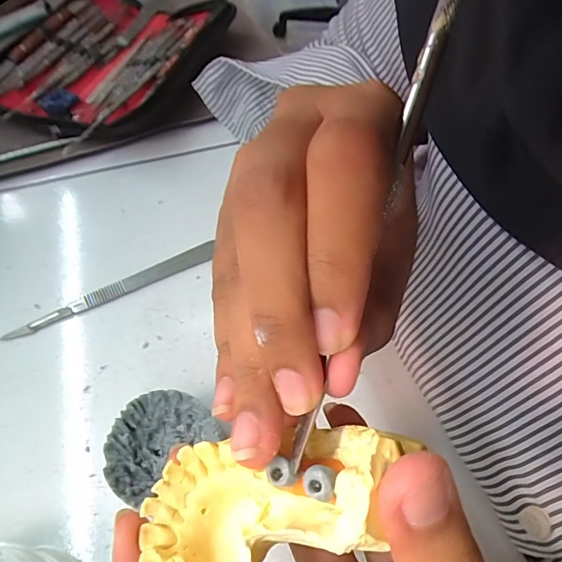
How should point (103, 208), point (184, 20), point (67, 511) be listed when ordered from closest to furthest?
point (67, 511), point (103, 208), point (184, 20)

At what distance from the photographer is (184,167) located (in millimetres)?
329

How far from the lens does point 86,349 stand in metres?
0.234

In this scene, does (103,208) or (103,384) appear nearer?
(103,384)

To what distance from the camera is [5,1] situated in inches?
24.13

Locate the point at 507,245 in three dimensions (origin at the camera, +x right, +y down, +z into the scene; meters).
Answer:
(0.077, -0.012, 0.152)

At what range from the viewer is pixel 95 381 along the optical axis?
0.736 ft

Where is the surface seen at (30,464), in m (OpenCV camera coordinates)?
(-0.123, 0.090, 0.200)

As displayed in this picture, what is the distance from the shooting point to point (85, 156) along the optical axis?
0.321m

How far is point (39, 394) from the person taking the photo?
0.721 feet

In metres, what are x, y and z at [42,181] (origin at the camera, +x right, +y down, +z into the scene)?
(-0.175, -0.073, 0.311)

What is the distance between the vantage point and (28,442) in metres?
0.206

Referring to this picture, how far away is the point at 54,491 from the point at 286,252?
0.597 ft

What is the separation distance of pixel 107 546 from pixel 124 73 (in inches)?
13.84

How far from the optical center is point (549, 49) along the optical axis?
0.138 metres

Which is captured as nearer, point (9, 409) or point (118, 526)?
point (118, 526)

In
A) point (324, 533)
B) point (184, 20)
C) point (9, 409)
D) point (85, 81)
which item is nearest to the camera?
point (324, 533)

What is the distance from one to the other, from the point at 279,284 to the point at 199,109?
0.302m

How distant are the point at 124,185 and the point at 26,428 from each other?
179 mm

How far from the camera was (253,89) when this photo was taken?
30.5 cm

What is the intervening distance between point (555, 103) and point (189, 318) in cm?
19.2

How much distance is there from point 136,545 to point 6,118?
13.69 inches
